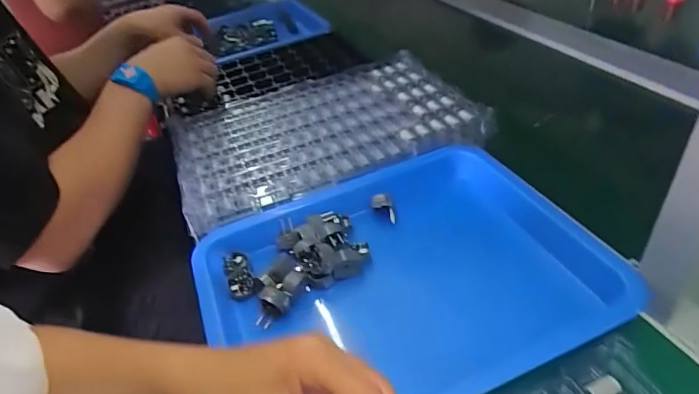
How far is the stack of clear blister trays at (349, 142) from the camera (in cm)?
60.2
